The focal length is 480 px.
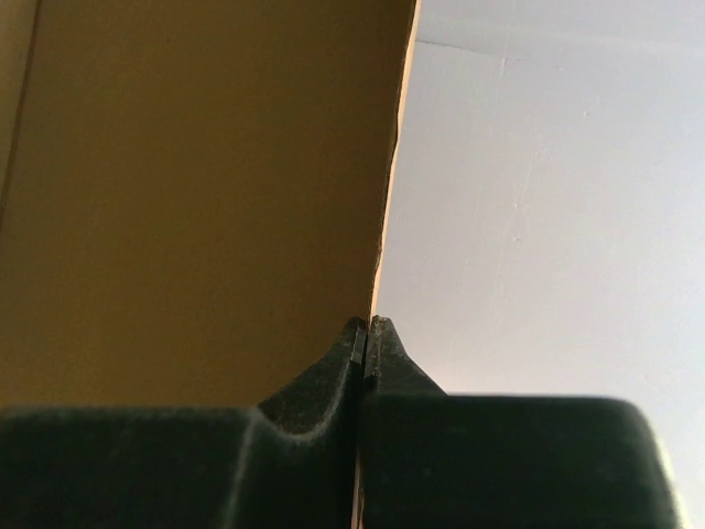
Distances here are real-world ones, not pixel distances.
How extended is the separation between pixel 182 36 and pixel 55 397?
169 mm

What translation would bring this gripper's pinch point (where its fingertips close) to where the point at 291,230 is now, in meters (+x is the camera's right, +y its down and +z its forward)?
(-0.030, -0.033, 0.054)

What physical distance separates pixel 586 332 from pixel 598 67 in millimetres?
311

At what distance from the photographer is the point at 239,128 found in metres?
0.210

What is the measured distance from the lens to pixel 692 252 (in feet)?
1.733

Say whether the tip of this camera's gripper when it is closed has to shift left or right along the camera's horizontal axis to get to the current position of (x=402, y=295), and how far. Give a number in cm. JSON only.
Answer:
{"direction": "right", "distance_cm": 6.1}

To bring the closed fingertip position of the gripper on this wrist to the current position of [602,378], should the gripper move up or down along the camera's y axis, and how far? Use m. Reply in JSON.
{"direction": "down", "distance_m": 0.124}

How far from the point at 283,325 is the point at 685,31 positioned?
1.861ft

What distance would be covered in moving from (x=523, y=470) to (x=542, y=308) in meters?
0.589

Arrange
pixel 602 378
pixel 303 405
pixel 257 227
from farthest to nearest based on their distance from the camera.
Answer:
pixel 602 378, pixel 257 227, pixel 303 405

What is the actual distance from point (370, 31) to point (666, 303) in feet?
1.723

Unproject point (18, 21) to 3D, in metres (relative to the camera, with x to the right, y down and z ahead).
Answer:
(-0.149, -0.109, 0.226)

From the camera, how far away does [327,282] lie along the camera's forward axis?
0.653 feet

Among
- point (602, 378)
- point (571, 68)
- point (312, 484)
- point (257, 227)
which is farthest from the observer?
point (602, 378)

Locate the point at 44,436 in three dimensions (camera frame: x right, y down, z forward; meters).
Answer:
(-0.021, 0.012, 0.034)

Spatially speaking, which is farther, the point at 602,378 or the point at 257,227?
the point at 602,378

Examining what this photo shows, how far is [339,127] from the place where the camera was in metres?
0.201

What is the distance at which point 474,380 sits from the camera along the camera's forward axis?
607 millimetres

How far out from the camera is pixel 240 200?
0.684 feet

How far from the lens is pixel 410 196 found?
1.930 ft

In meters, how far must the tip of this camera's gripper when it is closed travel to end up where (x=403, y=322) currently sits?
0.475

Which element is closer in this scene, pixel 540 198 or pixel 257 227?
pixel 257 227

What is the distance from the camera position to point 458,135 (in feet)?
1.851

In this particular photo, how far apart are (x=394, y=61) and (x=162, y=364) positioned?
162mm

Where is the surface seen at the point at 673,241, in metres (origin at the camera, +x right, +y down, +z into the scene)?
(0.379, -0.027, 0.531)

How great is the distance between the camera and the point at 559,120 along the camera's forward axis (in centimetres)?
53.6

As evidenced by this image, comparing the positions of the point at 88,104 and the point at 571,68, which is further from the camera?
the point at 571,68
